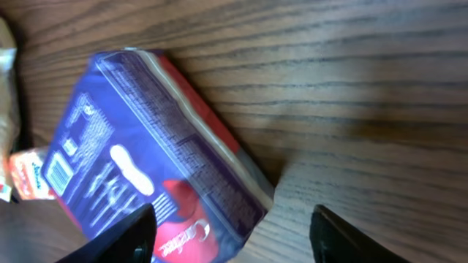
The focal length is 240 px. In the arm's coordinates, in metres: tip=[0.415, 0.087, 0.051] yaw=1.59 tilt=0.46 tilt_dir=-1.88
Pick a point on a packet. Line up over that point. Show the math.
Packet: pixel (145, 149)
Where the gripper would land: (252, 189)
Offset right in the picture ≈ -0.046 m
Offset up in the picture ≈ 0.020 m
Picture right, in the arm's axes = (cos(yaw), sin(yaw)) = (cos(1.59), sin(1.59)) = (-0.019, 1.000)
Picture up, in the arm's axes = (-sin(yaw), cos(yaw)) = (-1.000, -0.019)
Move = offset right × picture right + offset up × picture up = -0.046 × (-0.019, 1.000) + 0.020 × (-1.000, -0.019) = (-0.019, -0.046) m
Goal = tip + move = (0.415, 0.087) + (-0.019, -0.046) = (0.396, 0.041) m
Distance to move = √((-0.019)² + (-0.046)²) = 0.050 m
Lined up to begin with (within 0.02 m)? 0.050 ≥ 0.02, so no
